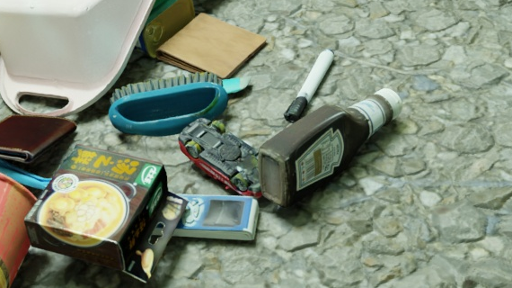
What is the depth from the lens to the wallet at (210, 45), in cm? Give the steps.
Edges: (156, 56), (265, 39)
Real size parallel to the image plane ≈ 14.6 cm
Size in pixels = √((265 − 156)² + (56 − 39)²) = 110 px
Focal length ≈ 820 px
Distance from the camera = focal length × real size ÷ size in pixels = 820 × 14.6 ÷ 110 = 108.8 cm
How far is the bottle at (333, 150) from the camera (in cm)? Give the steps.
Edges: (260, 186), (398, 94)
Real size parallel to the image plane ≈ 17.6 cm
Size in pixels = √((398 − 260)² + (186 − 94)²) = 166 px
Distance from the camera = focal length × real size ÷ size in pixels = 820 × 17.6 ÷ 166 = 86.9 cm
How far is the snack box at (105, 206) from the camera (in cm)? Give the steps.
Edges: (41, 192), (172, 235)
Real size parallel to the image plane ≈ 13.7 cm
Size in pixels = √((172 − 41)² + (235 − 192)²) = 138 px
Distance from the camera = focal length × real size ÷ size in pixels = 820 × 13.7 ÷ 138 = 81.4 cm
